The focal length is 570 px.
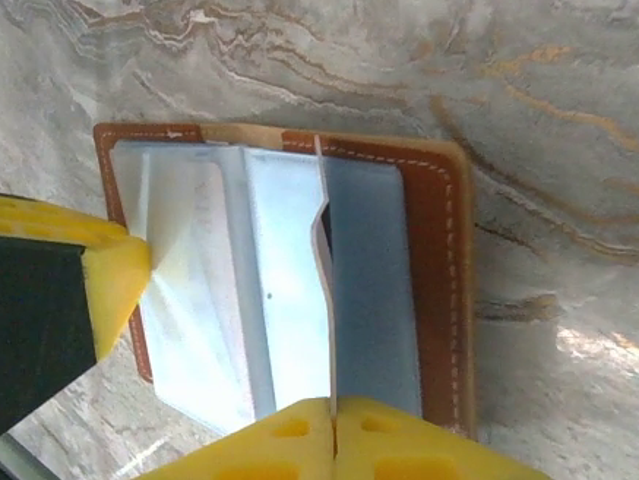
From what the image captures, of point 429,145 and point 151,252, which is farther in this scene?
point 151,252

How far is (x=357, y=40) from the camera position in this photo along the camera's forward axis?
13.1 cm

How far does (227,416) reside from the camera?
7.60 inches

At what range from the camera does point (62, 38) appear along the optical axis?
210 millimetres

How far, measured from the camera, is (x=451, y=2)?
115mm

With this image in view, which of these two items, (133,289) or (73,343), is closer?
(73,343)

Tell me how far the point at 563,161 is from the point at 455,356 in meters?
0.05

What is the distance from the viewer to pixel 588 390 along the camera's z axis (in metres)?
0.12

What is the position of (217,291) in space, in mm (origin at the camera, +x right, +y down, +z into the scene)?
(-31, 16, 176)

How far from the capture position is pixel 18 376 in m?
0.16

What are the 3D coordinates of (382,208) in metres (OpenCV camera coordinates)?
(0.014, -0.007, 0.125)

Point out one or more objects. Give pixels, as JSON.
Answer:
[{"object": "thin pale leaf", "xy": [325, 255]}]

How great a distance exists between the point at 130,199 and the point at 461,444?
0.15 metres

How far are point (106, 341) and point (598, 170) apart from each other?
0.462 ft

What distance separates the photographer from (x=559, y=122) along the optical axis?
10.9cm

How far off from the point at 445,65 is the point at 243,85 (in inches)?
2.45

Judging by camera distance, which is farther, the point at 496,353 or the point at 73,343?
the point at 73,343

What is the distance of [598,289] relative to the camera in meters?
0.11
